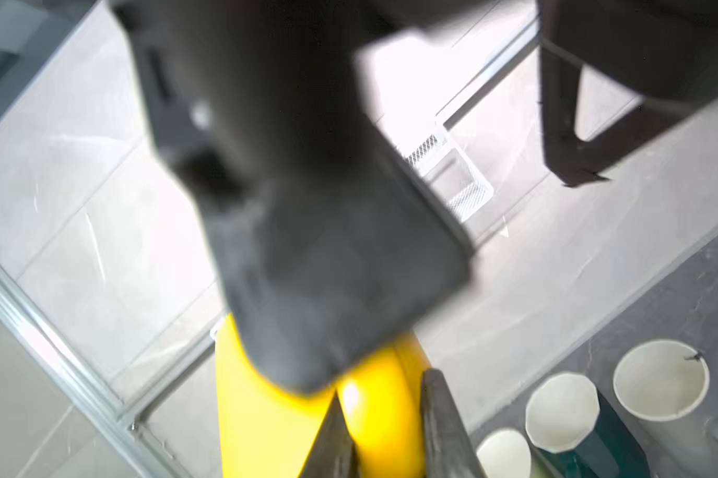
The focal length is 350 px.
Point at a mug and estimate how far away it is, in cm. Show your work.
Location: (575, 429)
Opposite edges: (558, 470), (625, 428)
Span in pixels = √((625 - 558)² + (470 - 428)²) = 79 px
Physical span ≈ 8.1 cm
Depth = focal length · physical span / span in pixels = 350 · 8.1 / 79 = 35.9 cm
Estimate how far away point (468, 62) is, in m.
0.587
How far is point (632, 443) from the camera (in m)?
0.362
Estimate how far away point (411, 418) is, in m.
0.073
